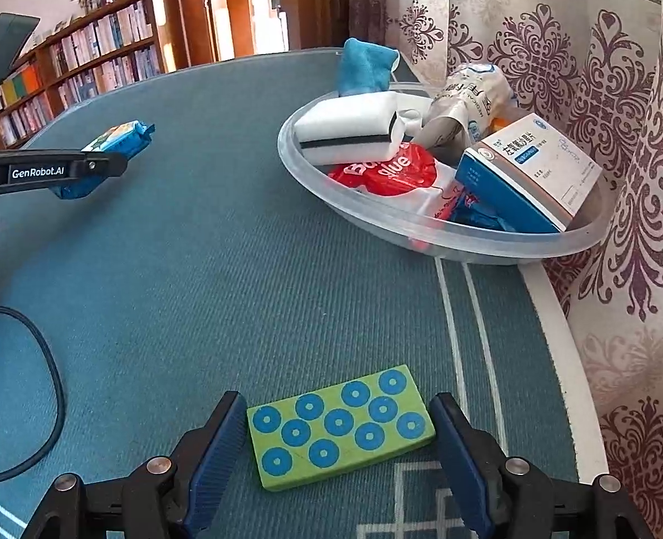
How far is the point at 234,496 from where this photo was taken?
0.323ft

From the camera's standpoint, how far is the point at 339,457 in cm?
9.9

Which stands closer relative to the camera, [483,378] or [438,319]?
[483,378]

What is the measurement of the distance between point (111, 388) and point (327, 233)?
13.8cm

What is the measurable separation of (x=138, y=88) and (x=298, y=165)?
24.17 inches

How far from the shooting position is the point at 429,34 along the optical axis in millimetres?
425

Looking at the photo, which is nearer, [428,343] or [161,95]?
[428,343]

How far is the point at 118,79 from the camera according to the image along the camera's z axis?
128.6 cm

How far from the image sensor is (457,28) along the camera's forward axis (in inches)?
10.47

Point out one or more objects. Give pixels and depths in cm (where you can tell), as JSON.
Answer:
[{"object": "white sponge", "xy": [352, 130], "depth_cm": 17.4}, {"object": "black cable", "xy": [61, 398]}, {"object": "blue cloth", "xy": [364, 69], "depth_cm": 22.5}, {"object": "red glue packet", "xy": [391, 169], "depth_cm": 18.1}, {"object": "plastic pouch", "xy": [469, 97], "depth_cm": 19.0}]

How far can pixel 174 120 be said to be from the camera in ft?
1.162

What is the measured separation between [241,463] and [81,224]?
0.237 metres

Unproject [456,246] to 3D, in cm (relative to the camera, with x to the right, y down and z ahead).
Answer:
(5.1, -1.0, 13.5)

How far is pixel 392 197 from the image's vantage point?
0.180m

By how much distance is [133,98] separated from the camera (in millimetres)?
485

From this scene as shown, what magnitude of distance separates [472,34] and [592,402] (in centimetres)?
32.9

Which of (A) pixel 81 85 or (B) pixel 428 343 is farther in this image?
(A) pixel 81 85

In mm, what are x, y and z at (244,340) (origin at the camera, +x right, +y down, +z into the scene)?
(-38, 31, 145)
